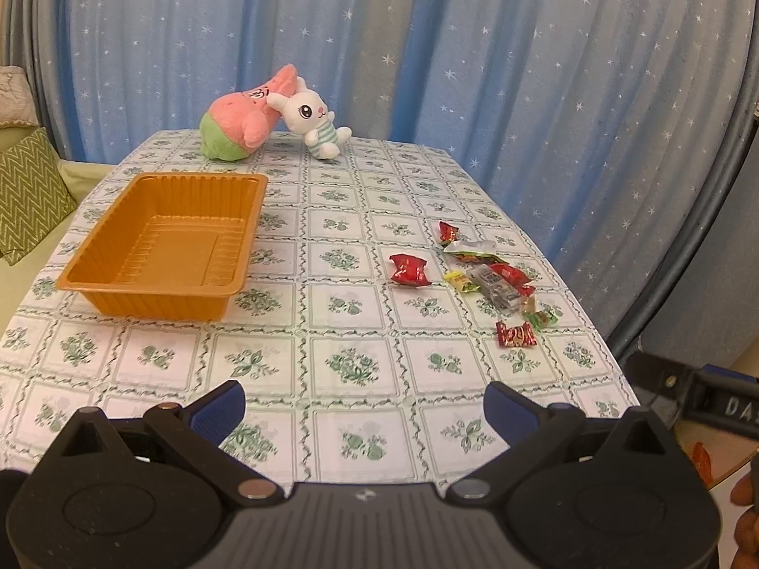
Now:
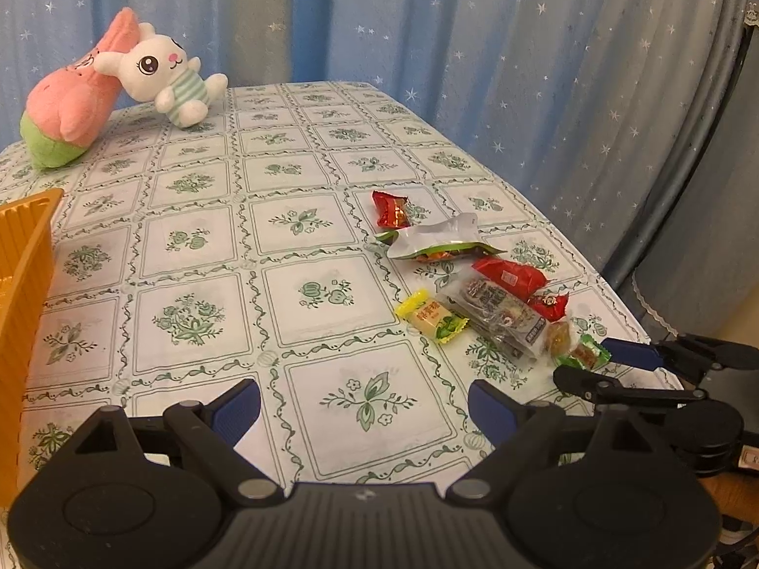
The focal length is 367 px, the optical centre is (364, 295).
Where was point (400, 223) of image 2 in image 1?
[452, 239]
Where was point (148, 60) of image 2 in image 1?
[306, 108]
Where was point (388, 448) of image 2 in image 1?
[433, 325]
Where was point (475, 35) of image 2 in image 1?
[527, 123]
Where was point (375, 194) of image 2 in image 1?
[441, 223]
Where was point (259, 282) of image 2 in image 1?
[377, 252]
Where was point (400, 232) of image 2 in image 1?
[451, 242]
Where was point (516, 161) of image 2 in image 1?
[548, 225]
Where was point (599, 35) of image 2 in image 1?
[628, 127]
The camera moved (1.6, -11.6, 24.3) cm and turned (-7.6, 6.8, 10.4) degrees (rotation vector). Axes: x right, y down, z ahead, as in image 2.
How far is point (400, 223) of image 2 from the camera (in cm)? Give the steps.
Same point in image 1: (452, 239)
Lens distortion: small
With the camera's turn undone = (452, 239) rotated by (7.6, -6.8, -10.4) degrees = (393, 178)
Disparity in y = 178 - 223 = -45 px
Pixels from centre = 178 - 295 = -117 px
Depth = (focal length * move down - pixels from centre * move ahead) / disparity = (367 * (-11.6) - (-117) * 24.3) / (-45) = (-4257.2 - (-2843.1)) / (-45) = -1414.1 / (-45) = 31.4 cm
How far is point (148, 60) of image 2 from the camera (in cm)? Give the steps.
Same point in image 1: (306, 108)
Lens distortion: too large to triangulate
Depth ≈ 34.1 cm
